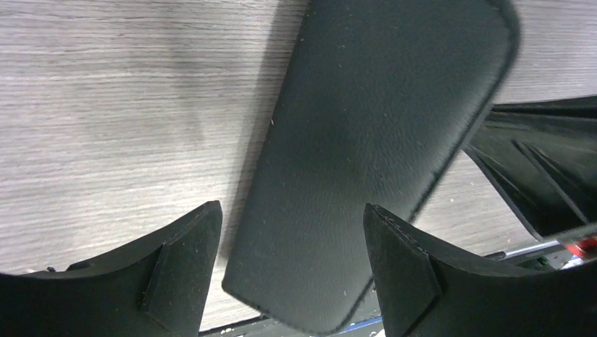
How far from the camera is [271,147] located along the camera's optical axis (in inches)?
6.76

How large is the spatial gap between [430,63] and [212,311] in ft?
0.800

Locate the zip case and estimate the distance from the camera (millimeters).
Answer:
[374,140], 156 millimeters

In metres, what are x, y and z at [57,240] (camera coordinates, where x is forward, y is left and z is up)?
(0.176, 0.137, -0.041)

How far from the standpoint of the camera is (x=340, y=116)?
6.14 inches

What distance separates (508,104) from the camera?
0.552 ft

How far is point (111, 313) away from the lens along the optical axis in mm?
61

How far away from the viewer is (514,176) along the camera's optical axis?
163mm

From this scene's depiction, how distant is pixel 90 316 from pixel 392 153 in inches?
5.32

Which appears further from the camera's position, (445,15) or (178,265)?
(445,15)

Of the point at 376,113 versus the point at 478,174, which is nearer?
the point at 376,113

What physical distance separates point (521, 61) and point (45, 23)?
0.926ft

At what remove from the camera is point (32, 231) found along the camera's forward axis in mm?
167

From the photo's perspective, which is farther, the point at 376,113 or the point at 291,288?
the point at 291,288

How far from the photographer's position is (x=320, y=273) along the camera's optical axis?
189 millimetres

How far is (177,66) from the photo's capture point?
14.8cm

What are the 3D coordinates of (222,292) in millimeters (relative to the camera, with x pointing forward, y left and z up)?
(251, 62, -100)

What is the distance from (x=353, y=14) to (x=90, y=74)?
0.392 ft
